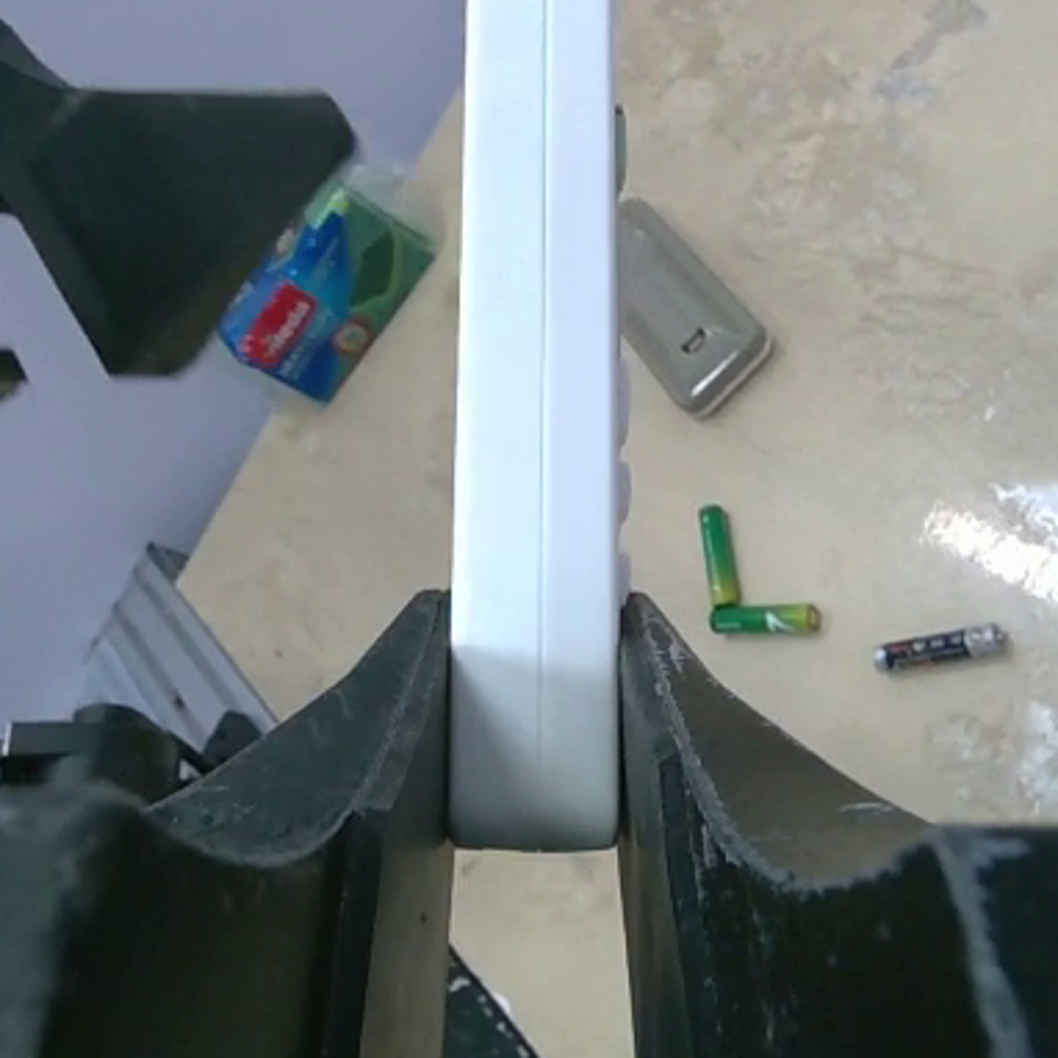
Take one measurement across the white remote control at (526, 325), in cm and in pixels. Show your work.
True span ≈ 1.8 cm
Edge pixels: (462, 325), (617, 327)
Span in the image = √((617 − 462)² + (327 − 325)²) = 155 px
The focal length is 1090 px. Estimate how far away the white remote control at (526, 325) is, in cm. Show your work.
Depth = focal length × true span ÷ span in the image = 1090 × 1.8 ÷ 155 = 12.7 cm
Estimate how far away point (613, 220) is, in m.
0.13
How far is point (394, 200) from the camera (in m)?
0.65
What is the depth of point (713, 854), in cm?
6.3
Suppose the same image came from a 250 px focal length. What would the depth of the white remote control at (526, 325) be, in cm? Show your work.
Depth = focal length × true span ÷ span in the image = 250 × 1.8 ÷ 155 = 2.9 cm
